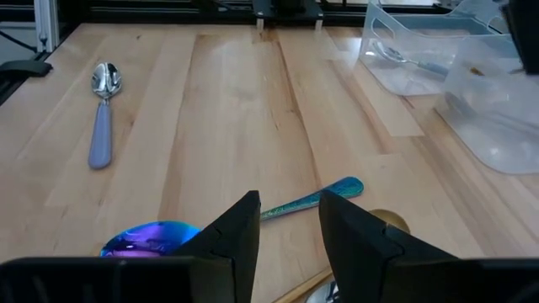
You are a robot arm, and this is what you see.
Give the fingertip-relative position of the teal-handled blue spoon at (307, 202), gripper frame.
Right: 23 millimetres; down: 64 millimetres; forward: 106 millimetres

